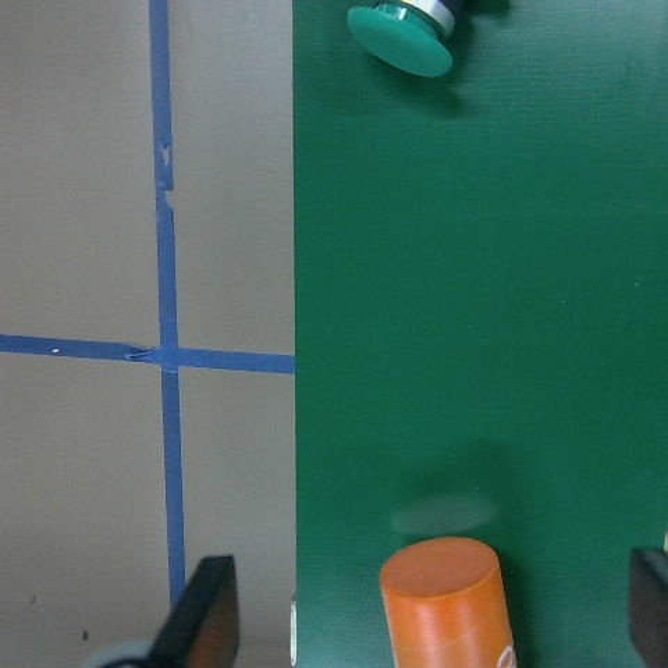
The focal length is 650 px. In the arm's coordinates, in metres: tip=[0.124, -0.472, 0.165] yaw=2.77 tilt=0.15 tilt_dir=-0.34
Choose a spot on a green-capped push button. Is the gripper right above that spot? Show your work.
Green-capped push button: pixel (395, 34)
Where the gripper would land: (449, 449)
Offset right in the picture ≈ -0.015 m
Offset up in the picture ≈ 0.152 m
Picture right, in the arm's axes = (cos(yaw), sin(yaw)) = (cos(2.77), sin(2.77)) = (-0.932, 0.363)
Picture up, in the arm's axes = (-sin(yaw), cos(yaw)) = (-0.363, -0.932)
Move = offset right × picture right + offset up × picture up = -0.015 × (-0.932, 0.363) + 0.152 × (-0.363, -0.932) = (-0.041, -0.147) m
Target = tip + move = (0.124, -0.472) + (-0.041, -0.147) = (0.083, -0.619) m
Distance to move = √((-0.041)² + (-0.147)²) = 0.153 m
Lined up (within 0.02 m)? 0.153 ≥ 0.02, so no
